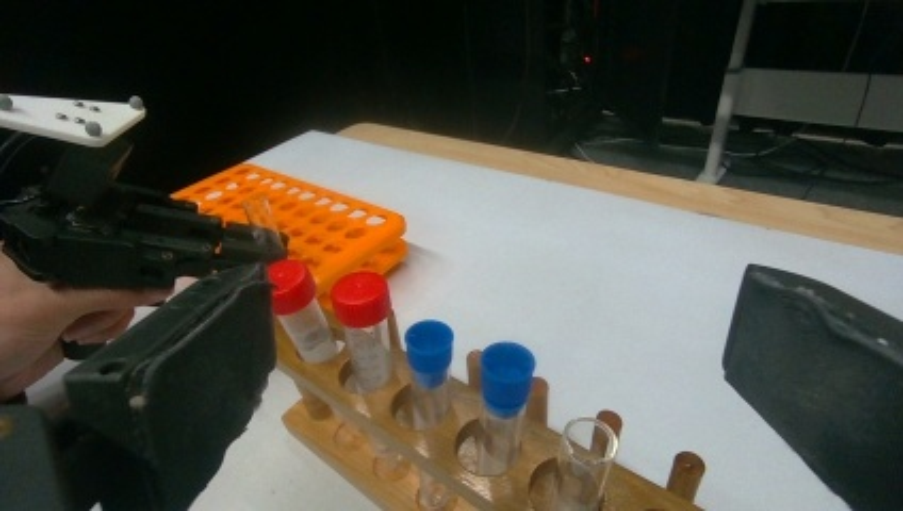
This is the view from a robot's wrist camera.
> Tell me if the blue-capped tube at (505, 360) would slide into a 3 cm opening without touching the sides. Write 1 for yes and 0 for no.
1
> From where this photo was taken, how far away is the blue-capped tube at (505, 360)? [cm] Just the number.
14.1
